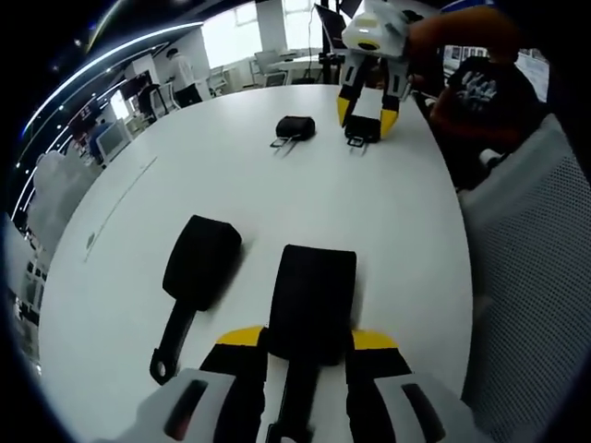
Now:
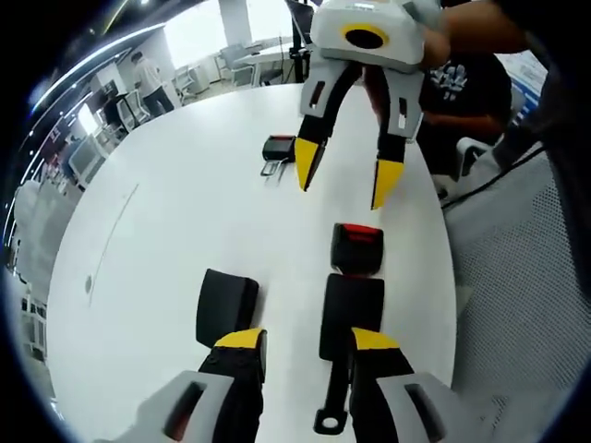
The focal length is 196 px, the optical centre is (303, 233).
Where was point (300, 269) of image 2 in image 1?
[291, 230]
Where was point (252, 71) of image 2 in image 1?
[284, 77]
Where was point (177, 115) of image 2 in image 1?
[203, 106]
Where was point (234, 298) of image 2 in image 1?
[209, 242]
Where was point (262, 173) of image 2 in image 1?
[272, 144]
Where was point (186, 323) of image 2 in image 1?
[164, 275]
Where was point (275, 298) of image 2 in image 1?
[258, 257]
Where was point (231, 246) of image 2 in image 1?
[226, 206]
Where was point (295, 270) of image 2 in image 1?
[286, 231]
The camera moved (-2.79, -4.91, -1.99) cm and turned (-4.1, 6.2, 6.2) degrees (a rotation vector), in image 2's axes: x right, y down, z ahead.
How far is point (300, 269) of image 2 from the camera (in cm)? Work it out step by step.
Match in image 1: (291, 230)
Lens distortion: small
Corrected for the turn = (291, 230) rotated by (4.1, -6.2, -6.2) degrees = (268, 218)
Shift in y = 218 - 269 = -51 px
Pixels from centre = 218 - 233 = -15 px
Depth = (focal length · move down - pixels from centre · move ahead) / shift = (196 · (-4.91) - (-15) · (-1.99)) / (-51) = (-962.36 - 29.85) / (-51) = -992.21 / (-51) = 19.5 cm
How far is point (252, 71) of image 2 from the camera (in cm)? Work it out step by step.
Match in image 1: (284, 77)
Lens distortion: too large to triangulate
Depth by eye ≈ 141.6 cm
